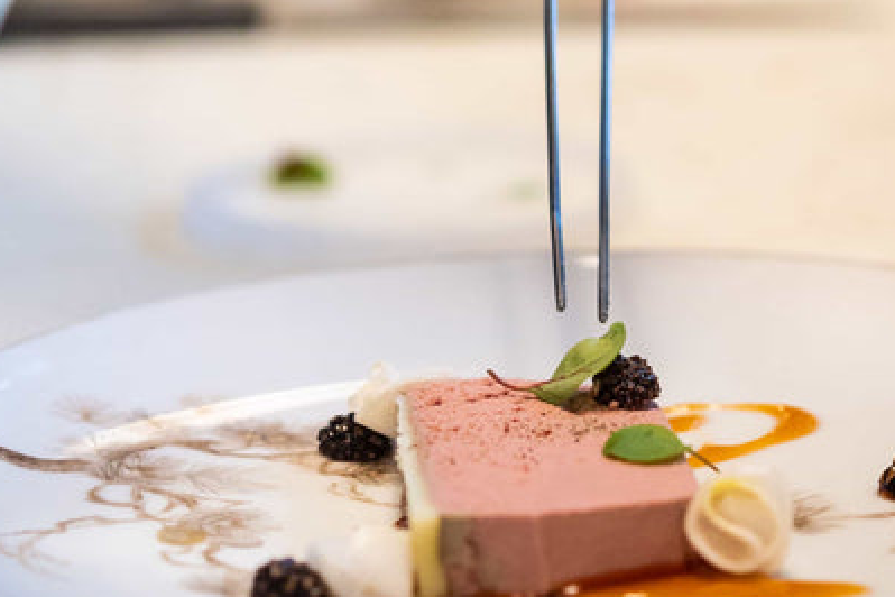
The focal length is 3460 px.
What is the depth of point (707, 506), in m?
0.613
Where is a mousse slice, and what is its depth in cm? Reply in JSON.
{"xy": [530, 494], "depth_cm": 61.6}
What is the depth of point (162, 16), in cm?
115.6
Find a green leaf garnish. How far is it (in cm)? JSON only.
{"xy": [573, 366], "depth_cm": 66.7}
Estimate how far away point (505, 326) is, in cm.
72.8
